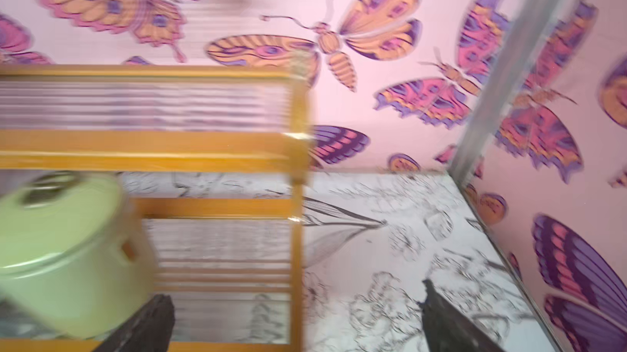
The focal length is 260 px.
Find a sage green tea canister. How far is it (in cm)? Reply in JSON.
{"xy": [56, 245], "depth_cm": 14.4}
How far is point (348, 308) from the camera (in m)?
0.35
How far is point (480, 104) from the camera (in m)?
0.49
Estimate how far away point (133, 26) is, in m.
0.44
